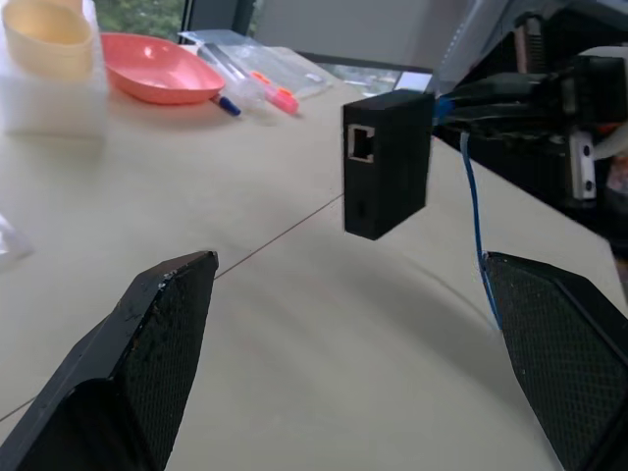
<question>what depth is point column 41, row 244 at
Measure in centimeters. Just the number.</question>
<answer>24.6</answer>
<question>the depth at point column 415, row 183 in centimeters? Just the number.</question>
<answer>18.7</answer>
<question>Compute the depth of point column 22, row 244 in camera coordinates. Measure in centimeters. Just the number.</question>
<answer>23.9</answer>
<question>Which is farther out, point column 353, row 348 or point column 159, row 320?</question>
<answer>point column 353, row 348</answer>
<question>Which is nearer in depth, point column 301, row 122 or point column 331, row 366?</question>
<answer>point column 331, row 366</answer>
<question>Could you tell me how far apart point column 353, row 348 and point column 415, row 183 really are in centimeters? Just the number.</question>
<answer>14.0</answer>
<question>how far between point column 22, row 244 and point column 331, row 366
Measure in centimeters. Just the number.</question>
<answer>21.2</answer>
